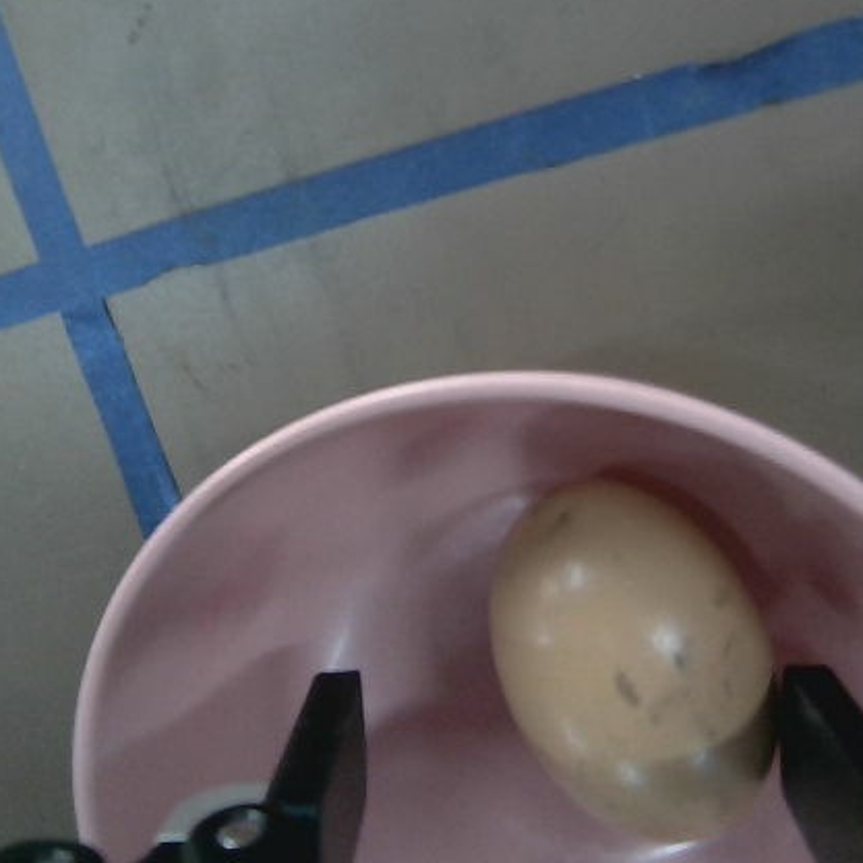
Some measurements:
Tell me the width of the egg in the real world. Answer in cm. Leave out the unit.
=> 4.0
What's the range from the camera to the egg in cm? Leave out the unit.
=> 13.7
